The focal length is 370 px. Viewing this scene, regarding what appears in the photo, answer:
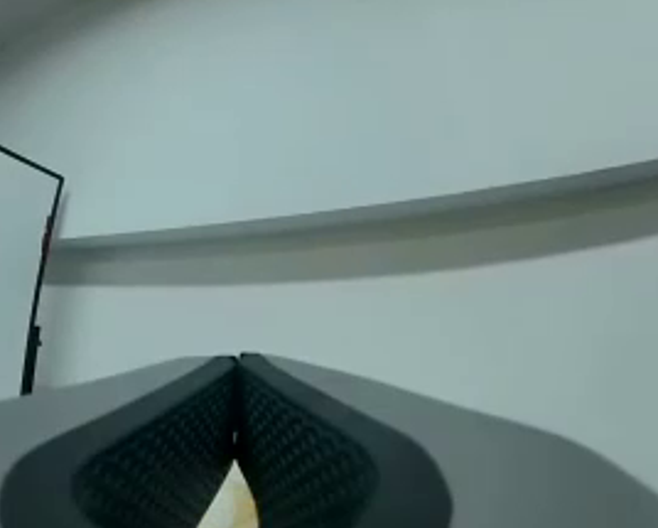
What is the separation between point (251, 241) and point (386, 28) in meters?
0.791

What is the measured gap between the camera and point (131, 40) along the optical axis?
1.288 meters

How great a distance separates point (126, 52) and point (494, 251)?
5.268 ft

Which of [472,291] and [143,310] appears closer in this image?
[472,291]

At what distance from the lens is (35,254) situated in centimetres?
100.2

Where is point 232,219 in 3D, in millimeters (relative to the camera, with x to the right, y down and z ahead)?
(-260, -115, 979)

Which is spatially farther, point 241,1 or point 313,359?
point 241,1

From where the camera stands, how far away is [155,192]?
1.058 metres

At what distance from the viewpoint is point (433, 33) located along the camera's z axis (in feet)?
3.180

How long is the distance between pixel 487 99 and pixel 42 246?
1.443m

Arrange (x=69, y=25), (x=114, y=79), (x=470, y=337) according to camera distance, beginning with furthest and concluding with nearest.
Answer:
1. (x=69, y=25)
2. (x=114, y=79)
3. (x=470, y=337)

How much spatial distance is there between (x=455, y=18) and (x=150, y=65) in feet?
3.749

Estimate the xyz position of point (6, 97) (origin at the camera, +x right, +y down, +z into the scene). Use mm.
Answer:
(-1870, -902, 1483)

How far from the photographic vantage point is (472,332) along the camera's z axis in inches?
37.57

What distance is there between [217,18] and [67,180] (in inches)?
35.13

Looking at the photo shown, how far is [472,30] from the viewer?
942 millimetres

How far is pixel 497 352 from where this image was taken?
933 millimetres

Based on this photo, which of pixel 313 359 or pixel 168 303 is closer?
pixel 313 359

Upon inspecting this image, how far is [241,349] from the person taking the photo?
1.064 metres

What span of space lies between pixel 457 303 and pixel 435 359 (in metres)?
0.150

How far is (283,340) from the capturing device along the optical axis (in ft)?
3.436

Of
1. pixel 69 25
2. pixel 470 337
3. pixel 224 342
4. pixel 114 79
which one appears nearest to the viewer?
pixel 470 337

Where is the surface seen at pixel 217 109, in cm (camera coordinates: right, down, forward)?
(-35.0, -49.4, 107.9)
